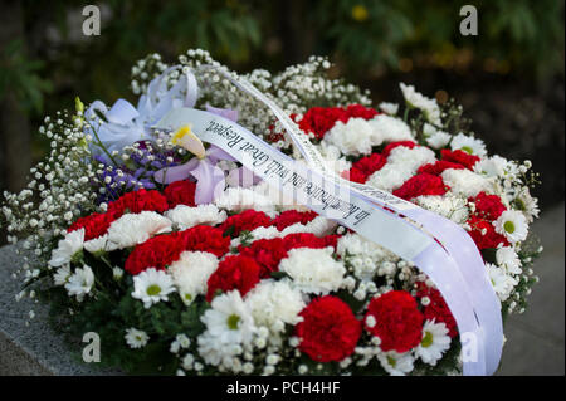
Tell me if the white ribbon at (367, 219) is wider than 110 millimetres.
No.

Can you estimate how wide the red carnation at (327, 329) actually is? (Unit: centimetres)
Roughly 5.8 centimetres.

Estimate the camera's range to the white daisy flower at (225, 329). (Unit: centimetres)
Roughly 83.0 centimetres.

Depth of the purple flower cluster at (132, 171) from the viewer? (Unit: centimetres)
Roughly 109.9 centimetres.

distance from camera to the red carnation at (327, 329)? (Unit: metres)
Roughly 0.829 metres.

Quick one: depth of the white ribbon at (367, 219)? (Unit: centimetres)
Roughly 93.6 centimetres.

